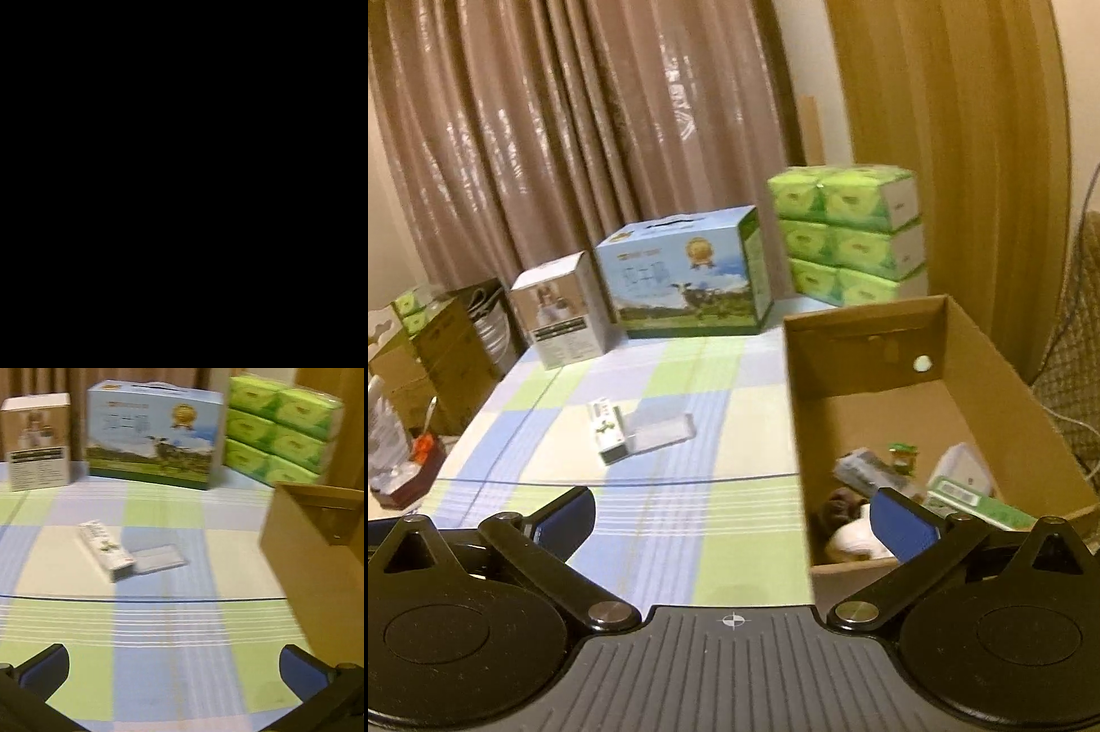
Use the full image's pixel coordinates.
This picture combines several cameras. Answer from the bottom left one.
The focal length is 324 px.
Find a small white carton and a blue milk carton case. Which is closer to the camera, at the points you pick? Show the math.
Small white carton: at (106, 551), depth ≈ 47.0 cm
Blue milk carton case: at (155, 434), depth ≈ 62.3 cm
Comparison: 47.0 < 62.3
Answer: small white carton
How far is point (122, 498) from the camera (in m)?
0.637
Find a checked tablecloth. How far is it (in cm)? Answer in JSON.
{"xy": [140, 640], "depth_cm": 39.0}
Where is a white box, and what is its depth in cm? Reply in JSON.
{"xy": [39, 440], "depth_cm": 56.3}
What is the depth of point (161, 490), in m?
0.681
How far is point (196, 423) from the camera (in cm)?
60.0
